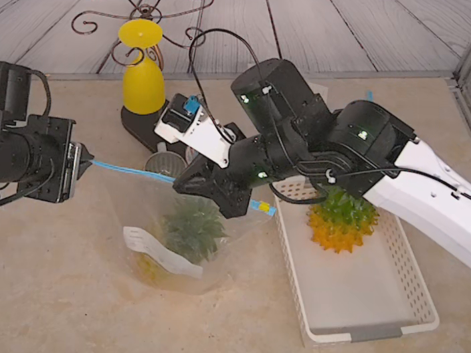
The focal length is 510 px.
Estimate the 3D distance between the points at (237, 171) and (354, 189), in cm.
13.7
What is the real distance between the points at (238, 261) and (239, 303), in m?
0.079
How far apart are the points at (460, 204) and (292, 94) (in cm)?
17.7
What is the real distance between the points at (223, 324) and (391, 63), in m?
0.763
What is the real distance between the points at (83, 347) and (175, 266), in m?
0.239
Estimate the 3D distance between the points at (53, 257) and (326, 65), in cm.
77.2
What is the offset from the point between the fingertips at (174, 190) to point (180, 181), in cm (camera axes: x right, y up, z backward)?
0.8, 1.4, 2.1
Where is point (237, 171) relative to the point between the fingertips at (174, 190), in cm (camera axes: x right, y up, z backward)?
7.4, 3.3, 8.1
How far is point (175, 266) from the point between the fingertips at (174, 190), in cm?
16.7
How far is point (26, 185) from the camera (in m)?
0.615
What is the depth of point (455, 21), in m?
1.161
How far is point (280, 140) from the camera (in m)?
0.499
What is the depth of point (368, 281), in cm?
88.5
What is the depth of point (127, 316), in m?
0.863
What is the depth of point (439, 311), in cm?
78.4
